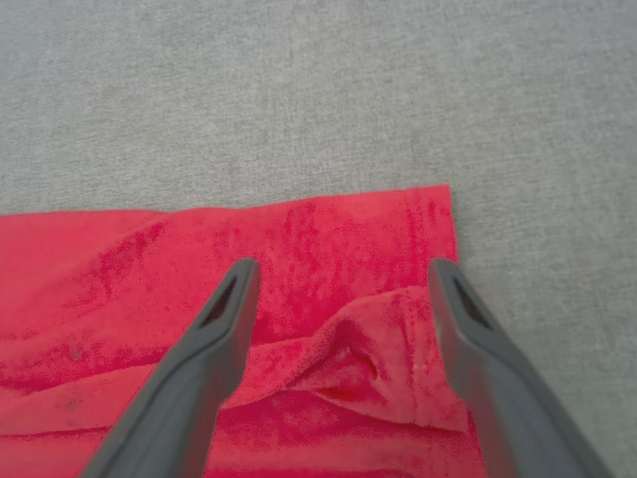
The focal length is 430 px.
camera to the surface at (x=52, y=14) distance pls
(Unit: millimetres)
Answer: Approximately 287 mm.
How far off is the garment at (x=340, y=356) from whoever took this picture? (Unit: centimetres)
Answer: Around 15 cm.
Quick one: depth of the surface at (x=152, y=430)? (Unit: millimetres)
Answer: Roughly 65 mm from the viewpoint.
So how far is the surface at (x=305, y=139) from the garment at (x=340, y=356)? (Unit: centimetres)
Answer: The distance is about 10 cm.
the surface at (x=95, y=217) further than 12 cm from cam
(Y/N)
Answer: Y.
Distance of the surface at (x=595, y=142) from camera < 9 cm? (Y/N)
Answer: N.
